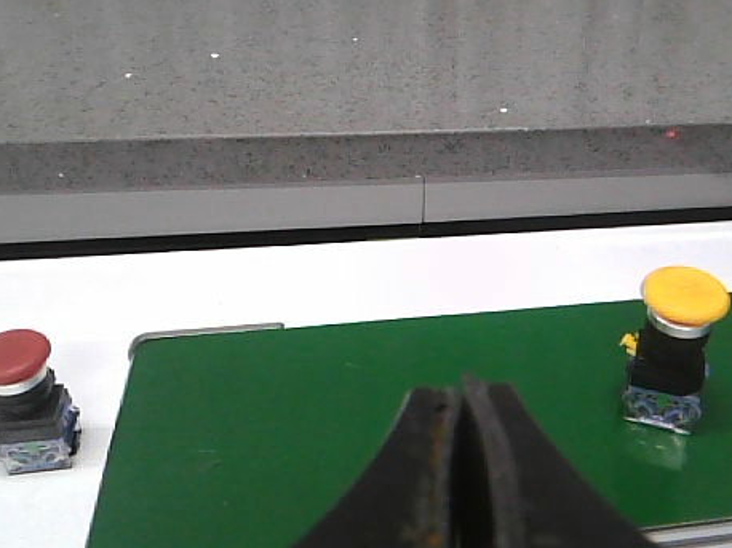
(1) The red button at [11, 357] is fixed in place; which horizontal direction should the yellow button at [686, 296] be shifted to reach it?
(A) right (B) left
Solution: B
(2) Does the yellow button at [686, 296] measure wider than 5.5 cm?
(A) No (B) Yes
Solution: A
